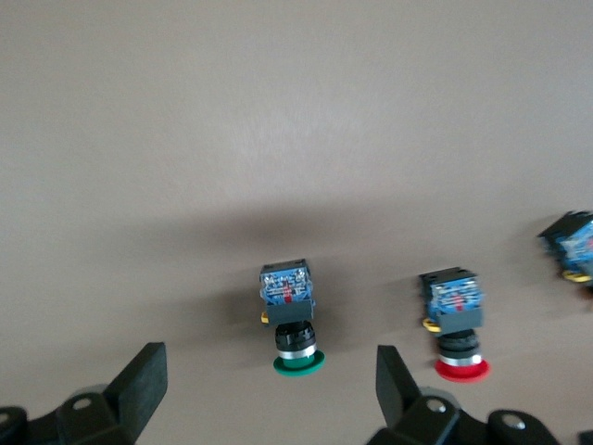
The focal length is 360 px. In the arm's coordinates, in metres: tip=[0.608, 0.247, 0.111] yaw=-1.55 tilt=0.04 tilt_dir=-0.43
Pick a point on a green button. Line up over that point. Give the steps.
Green button: pixel (296, 320)
Where the gripper would land: (280, 298)
Error right in the picture ≈ 0.012 m
Error up in the picture ≈ -0.016 m
Picture right, in the arm's axes = (cos(yaw), sin(yaw)) = (cos(-1.55), sin(-1.55)) = (0.021, -1.000)
Picture up, in the arm's axes = (-sin(yaw), cos(yaw)) = (1.000, 0.021)
Move = error right * picture right + error up * picture up = 0.012 * (0.021, -1.000) + (-0.016) * (1.000, 0.021) = (-0.016, -0.012) m
Goal = tip + move = (0.608, 0.247) + (-0.016, -0.012) = (0.592, 0.235) m
Distance to move = sqrt((-0.016)^2 + (-0.012)^2) = 0.02000 m
Lined up before the move (within 0.02 m)? 0.02000 >= 0.02, so no
